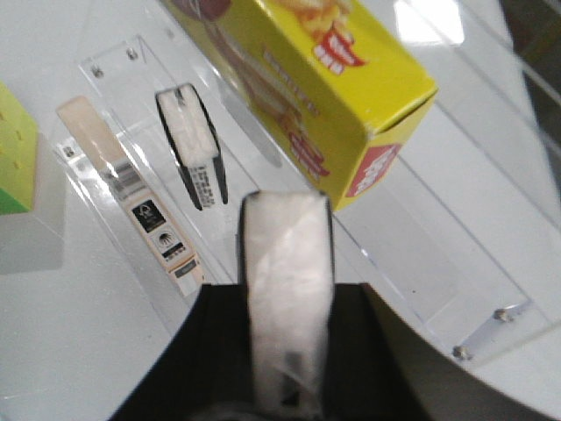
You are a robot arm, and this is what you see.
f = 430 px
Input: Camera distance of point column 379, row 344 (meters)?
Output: around 0.089 meters
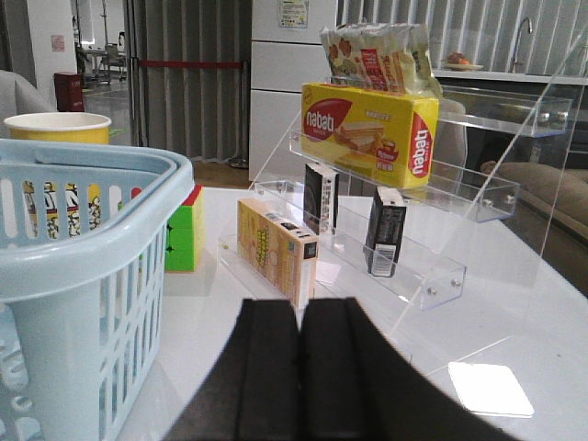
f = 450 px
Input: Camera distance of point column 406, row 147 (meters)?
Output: around 0.452 meters
